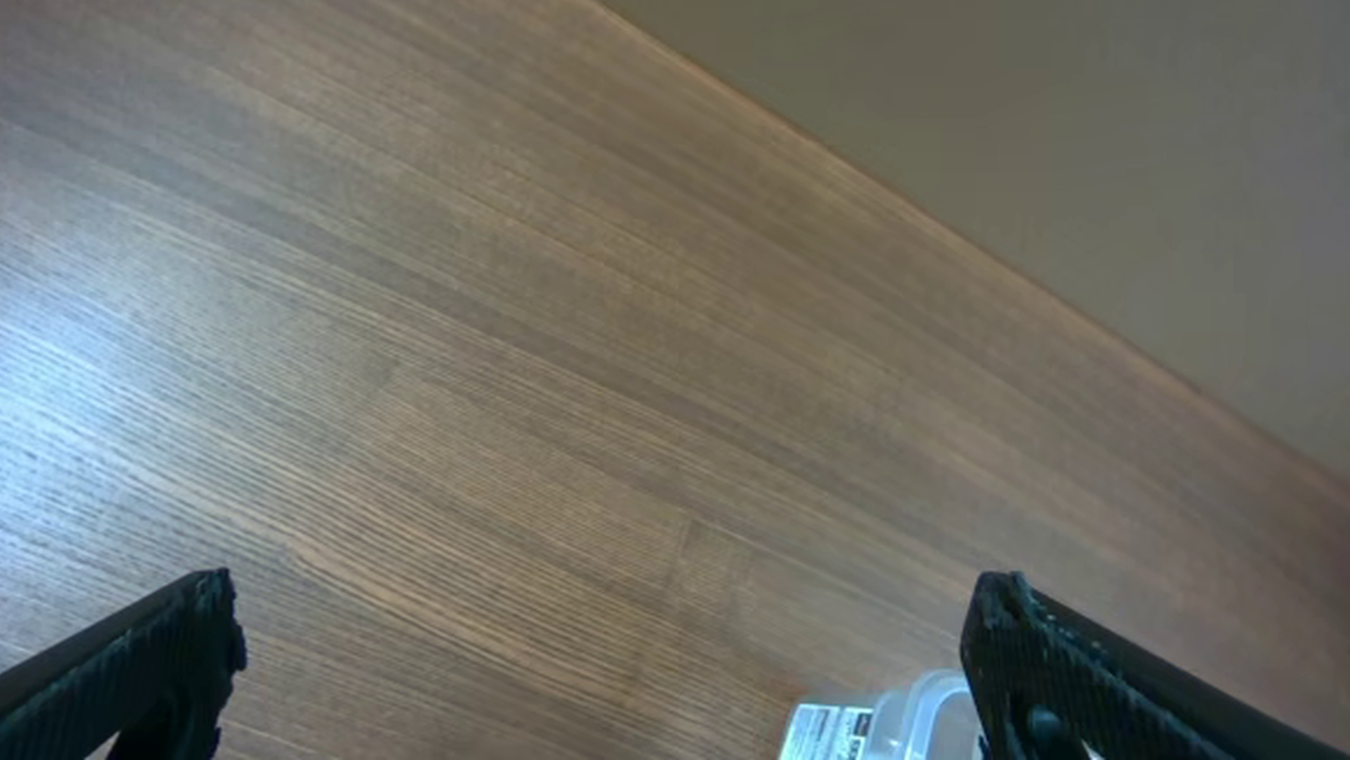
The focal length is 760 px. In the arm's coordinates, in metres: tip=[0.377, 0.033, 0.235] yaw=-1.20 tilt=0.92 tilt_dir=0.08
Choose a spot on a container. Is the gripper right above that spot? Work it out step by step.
Container: at (912, 723)
Going straight down, the gripper lands at: (382, 650)
Offset right in the image ≈ 0.183 m
Offset up in the image ≈ -0.024 m
Image right, in the arm's axes = (cos(yaw), sin(yaw)) = (cos(-1.20), sin(-1.20)) = (0.362, -0.932)
Image up, in the arm's axes = (-sin(yaw), cos(yaw)) = (0.932, 0.362)
Move = offset right * image right + offset up * image up = 0.183 * (0.362, -0.932) + (-0.024) * (0.932, 0.362) = (0.044, -0.179) m
Goal = tip + move = (0.377, 0.033) + (0.044, -0.179) = (0.421, -0.146) m
Distance to move = sqrt(0.044^2 + (-0.179)^2) = 0.184 m
Lined up (within 0.02 m)? 0.184 >= 0.02, so no
